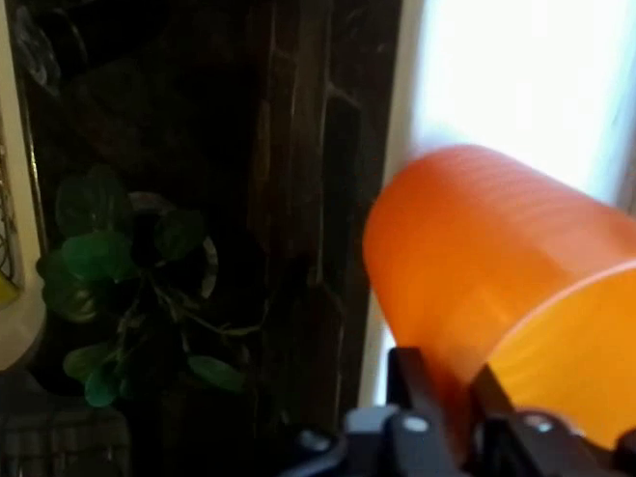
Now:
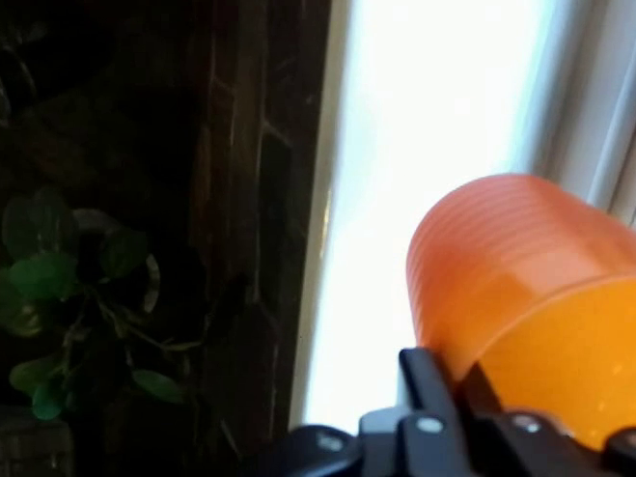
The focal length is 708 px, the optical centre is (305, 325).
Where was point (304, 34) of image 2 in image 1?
out of view
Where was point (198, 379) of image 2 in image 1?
[257, 368]
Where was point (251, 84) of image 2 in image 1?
[314, 47]
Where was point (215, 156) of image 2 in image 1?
[275, 132]
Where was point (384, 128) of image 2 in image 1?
[471, 66]
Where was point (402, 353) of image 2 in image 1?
moved
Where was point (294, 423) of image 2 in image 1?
[364, 408]
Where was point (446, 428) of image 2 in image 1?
on the gripper
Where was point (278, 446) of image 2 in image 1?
on the gripper
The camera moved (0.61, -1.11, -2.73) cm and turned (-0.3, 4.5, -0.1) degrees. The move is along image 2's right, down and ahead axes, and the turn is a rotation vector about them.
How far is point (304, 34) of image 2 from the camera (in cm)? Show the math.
In image 1: out of view, so can't triangulate
Depth ~ 29.6 cm
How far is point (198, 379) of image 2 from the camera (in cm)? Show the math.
In image 1: (257, 368)
Lens distortion: small
Without the rotation = (257, 368) rotated by (0.3, -4.5, 0.1) degrees = (201, 364)
Shift in y = 364 - 379 = -15 px
Pixels from centre = 364 - 325 = 39 px
Depth = (focal length * move down - pixels from centre * move ahead) / shift = (708 * (-1.11) - 39 * (-2.73)) / (-15) = (-785.88 - (-106.47)) / (-15) = -679.41 / (-15) = 45.3 cm
